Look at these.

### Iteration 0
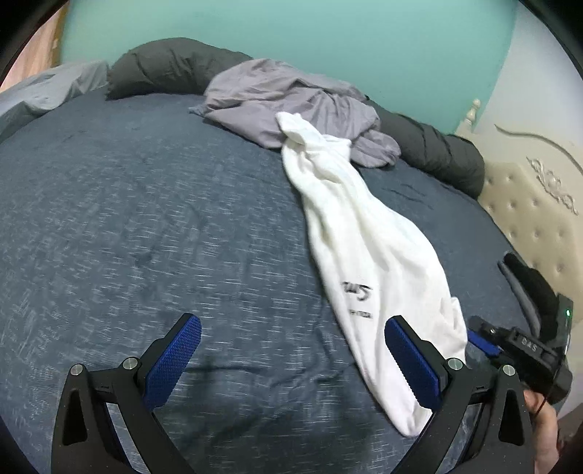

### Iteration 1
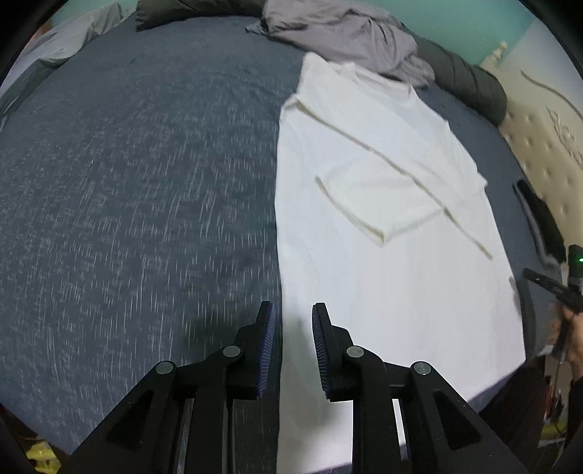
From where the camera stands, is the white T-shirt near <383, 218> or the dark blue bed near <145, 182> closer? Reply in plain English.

Of the white T-shirt near <383, 218> and the dark blue bed near <145, 182>, the shallower in depth is the dark blue bed.

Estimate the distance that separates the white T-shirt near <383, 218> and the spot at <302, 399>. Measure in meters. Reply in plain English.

Going straight from the white T-shirt near <383, 218> to the spot at <302, 399> covers 0.199 meters.

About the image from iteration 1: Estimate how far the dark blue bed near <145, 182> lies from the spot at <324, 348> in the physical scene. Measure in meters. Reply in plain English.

The distance separating the spot at <324, 348> and the dark blue bed near <145, 182> is roughly 0.205 meters.

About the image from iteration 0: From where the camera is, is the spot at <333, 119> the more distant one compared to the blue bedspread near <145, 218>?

yes

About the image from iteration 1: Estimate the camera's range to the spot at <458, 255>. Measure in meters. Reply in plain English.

The range from the camera to the spot at <458, 255> is 0.261 meters.

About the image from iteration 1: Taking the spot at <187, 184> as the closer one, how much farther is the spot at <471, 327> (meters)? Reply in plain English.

With the spot at <187, 184> set to zero depth, the spot at <471, 327> sits at 0.036 meters.

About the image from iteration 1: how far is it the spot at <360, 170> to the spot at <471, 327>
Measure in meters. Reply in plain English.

Measured point to point, the spot at <360, 170> and the spot at <471, 327> are 0.264 meters apart.

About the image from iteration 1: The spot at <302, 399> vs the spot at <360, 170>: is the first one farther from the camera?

no

